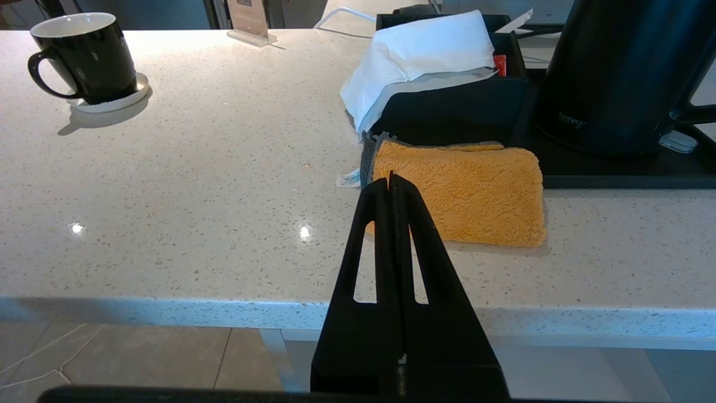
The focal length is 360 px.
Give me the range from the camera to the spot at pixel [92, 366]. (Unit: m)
1.037 metres.
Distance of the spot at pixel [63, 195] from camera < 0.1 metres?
No.
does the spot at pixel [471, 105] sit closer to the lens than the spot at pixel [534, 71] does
Yes.
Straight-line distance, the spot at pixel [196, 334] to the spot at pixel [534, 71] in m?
1.130 metres.
